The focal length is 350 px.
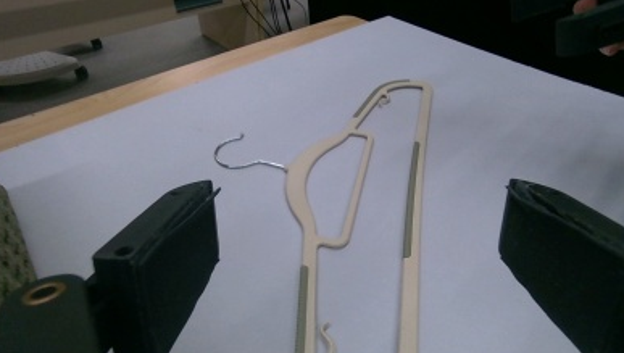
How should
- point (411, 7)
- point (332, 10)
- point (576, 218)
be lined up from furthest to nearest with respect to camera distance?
point (332, 10)
point (411, 7)
point (576, 218)

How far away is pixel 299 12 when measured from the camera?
2.102 meters

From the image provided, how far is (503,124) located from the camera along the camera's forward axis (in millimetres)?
394

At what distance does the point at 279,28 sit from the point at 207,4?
1.641 feet

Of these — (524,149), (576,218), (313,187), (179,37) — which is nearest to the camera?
(576,218)

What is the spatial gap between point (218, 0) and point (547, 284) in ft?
5.466

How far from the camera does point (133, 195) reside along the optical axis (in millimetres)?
308

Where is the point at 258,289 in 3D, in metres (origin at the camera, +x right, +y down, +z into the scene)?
(-0.037, 0.079, 0.244)

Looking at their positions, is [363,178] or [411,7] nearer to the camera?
[363,178]

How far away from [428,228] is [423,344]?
0.096 m

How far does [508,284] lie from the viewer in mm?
246

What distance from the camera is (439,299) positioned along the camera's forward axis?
0.239 metres

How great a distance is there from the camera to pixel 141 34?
203.4 centimetres

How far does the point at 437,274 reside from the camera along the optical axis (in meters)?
0.252

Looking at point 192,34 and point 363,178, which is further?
point 192,34

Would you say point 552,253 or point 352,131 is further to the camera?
point 352,131

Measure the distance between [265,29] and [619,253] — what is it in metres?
1.822

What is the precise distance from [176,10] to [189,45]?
54.5 cm

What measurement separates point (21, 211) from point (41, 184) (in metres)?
0.033

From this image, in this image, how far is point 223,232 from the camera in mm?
280

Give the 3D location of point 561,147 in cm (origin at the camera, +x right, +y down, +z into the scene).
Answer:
(26.8, -3.1, 36.3)

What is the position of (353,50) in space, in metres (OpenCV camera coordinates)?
(0.065, -0.194, 0.535)

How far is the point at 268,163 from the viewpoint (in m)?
0.339
